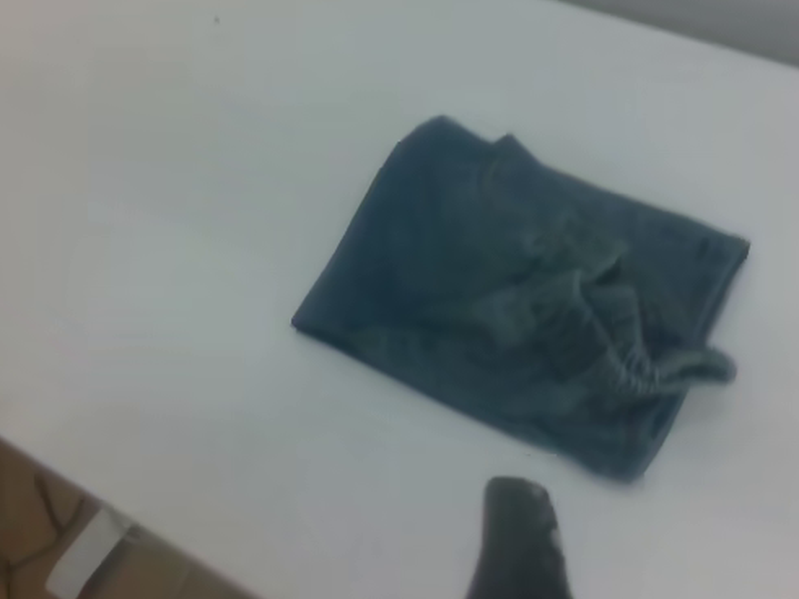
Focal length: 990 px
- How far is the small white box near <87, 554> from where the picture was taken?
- Roughly 162.5 cm.
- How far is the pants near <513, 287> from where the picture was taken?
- Roughly 65.8 cm.
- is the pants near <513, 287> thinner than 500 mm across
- yes
